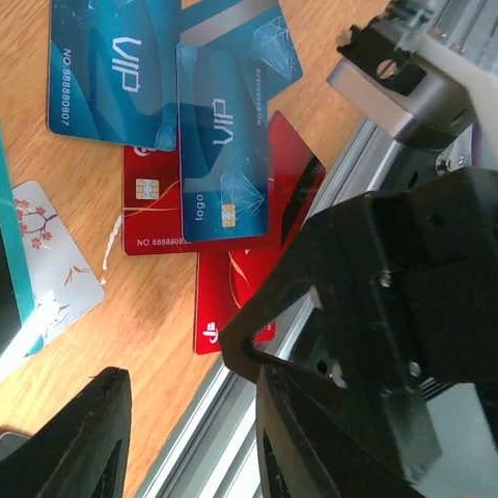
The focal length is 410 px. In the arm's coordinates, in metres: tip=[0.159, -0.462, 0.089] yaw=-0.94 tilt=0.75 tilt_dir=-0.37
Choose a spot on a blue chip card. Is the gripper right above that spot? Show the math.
Blue chip card: pixel (222, 103)
Going straight down, the gripper lands at: (72, 321)
Error right in the picture ≈ 0.071 m
Error up in the picture ≈ 0.093 m
Picture right, in the arm's axes = (cos(yaw), sin(yaw)) = (cos(-0.94), sin(-0.94)) = (0.590, -0.808)
Picture up, in the arm's axes = (-sin(yaw), cos(yaw)) = (0.808, 0.590)
Move = error right * picture right + error up * picture up = 0.071 * (0.590, -0.808) + 0.093 * (0.808, 0.590) = (0.117, -0.002) m
New position = tip + move = (0.159, -0.462) + (0.117, -0.002) = (0.276, -0.464) m
Distance to move = sqrt(0.117^2 + (-0.002)^2) = 0.117 m
Lined up (within 0.02 m)? 0.117 >= 0.02, so no
